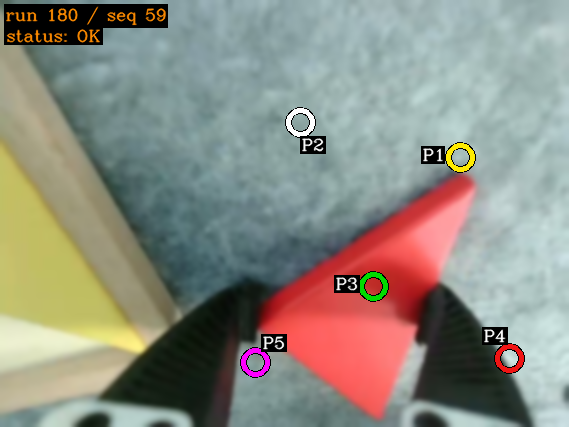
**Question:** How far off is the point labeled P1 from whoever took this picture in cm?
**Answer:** 9.6

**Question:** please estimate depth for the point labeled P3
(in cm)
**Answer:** 10.6

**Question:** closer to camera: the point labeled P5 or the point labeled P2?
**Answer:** point labeled P2

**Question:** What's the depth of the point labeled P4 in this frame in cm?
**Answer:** 13.7

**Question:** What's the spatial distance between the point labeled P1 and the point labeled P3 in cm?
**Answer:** 3.9

